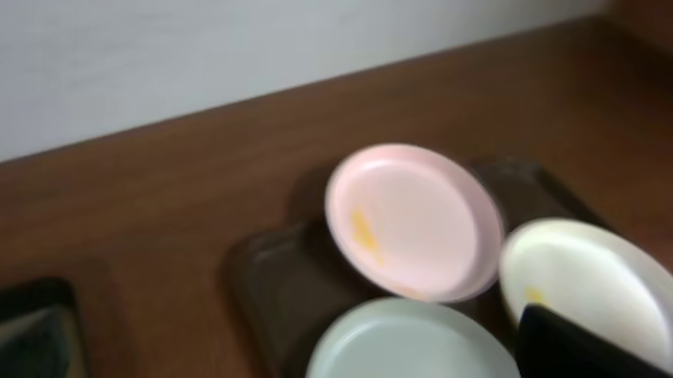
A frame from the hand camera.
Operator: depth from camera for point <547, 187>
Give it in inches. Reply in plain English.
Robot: The range from the camera to point <547, 187> is 22.8 inches.
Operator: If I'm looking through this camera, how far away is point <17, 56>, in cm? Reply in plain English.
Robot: The distance from the camera to point <17, 56> is 42.2 centimetres.
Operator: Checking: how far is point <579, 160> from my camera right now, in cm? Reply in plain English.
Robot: Measured from the camera, point <579, 160> is 62.4 centimetres away.
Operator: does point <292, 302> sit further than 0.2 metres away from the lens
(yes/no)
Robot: Yes.
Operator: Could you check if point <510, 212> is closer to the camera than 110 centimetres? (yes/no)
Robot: Yes.
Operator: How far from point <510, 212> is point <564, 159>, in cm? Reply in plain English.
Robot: As the crow flies, point <564, 159> to point <510, 212> is 14.2 centimetres.
